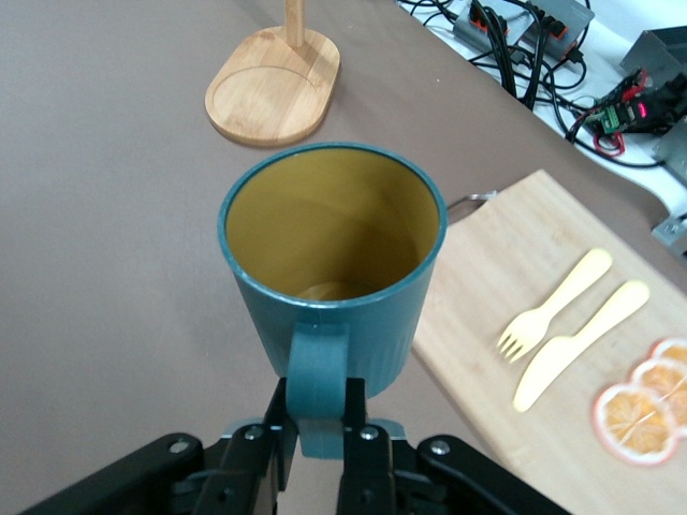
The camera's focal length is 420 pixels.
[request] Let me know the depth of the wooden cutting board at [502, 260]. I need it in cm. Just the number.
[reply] 38.4
